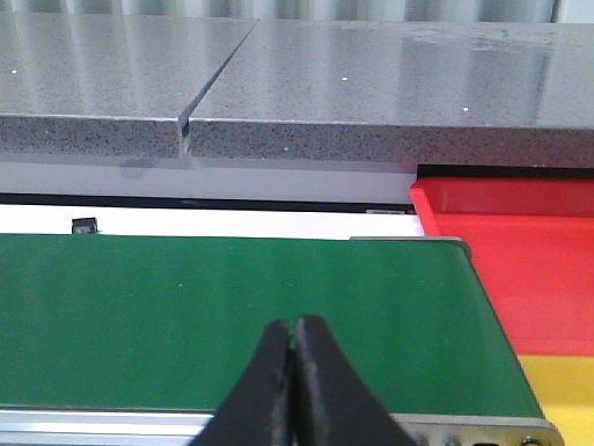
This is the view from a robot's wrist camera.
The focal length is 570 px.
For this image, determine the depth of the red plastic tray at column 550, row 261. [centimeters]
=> 48.6 cm
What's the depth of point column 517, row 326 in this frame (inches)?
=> 16.1 in
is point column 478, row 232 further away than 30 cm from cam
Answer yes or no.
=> Yes
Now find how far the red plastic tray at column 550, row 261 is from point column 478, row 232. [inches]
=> 2.6 in
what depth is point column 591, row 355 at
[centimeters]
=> 33.5 cm
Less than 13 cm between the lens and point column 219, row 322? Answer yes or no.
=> No
